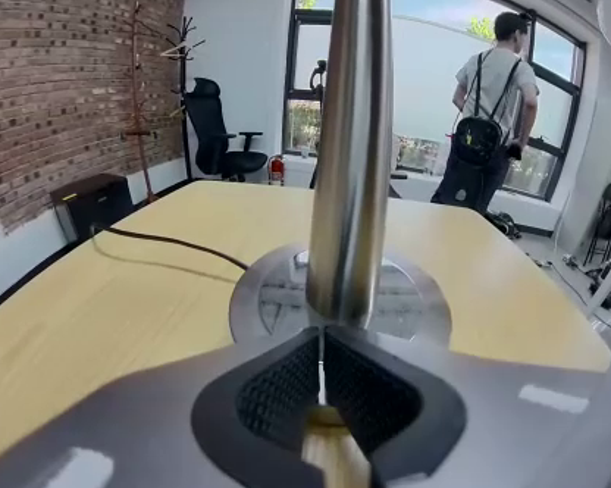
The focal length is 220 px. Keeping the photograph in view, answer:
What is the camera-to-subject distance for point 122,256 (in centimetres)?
21.7

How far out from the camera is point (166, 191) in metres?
2.17

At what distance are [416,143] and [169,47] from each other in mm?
2775

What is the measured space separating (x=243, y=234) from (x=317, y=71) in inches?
46.29

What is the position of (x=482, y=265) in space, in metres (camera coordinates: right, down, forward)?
(0.220, 0.031, 0.230)

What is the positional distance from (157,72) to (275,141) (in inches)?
54.62

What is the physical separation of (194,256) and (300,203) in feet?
0.69

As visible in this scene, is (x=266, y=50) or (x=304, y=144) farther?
(x=304, y=144)

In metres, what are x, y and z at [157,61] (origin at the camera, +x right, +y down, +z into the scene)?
(-1.456, -1.692, 1.499)

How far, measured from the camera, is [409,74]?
1.71 m

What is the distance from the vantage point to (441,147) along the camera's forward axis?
1.94 metres

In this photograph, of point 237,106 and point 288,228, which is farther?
point 237,106

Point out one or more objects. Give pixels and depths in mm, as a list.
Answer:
- upright post (348, 115): 92 mm

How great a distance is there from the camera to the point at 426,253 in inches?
10.01

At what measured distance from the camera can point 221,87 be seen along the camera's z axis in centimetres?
185.7

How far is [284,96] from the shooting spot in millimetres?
2039

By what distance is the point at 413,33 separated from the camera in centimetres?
147.6

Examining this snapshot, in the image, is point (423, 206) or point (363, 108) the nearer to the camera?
point (363, 108)
